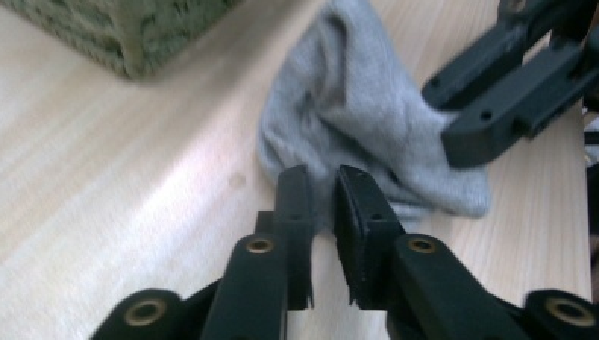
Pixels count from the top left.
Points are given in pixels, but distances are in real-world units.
**Question:** how far apart the point at (119, 333) and the point at (34, 43)
**Answer:** In the real scene, the point at (119, 333) and the point at (34, 43) are separated by 0.120 meters, point to point.

**Question:** Checking: how far is the point at (584, 161) from the point at (446, 135)?
**Answer:** The vector from the point at (584, 161) to the point at (446, 135) has a length of 0.143 meters.

**Question:** whether the point at (446, 135) is farther from the viewer than the point at (545, 137)
Yes or no?
**Answer:** No.

**Question:** What depth would a depth sensor at the camera report for the point at (70, 223)?
**Answer:** Judging by eye, the point at (70, 223) is 0.093 meters from the camera.

**Question:** Is the point at (34, 43) less than 0.071 meters from the camera? Yes or no?
**Answer:** No.

**Question:** How far into the scene is the point at (155, 105), counting from the camera?
**Answer:** Looking through the camera, the point at (155, 105) is about 0.120 meters away.

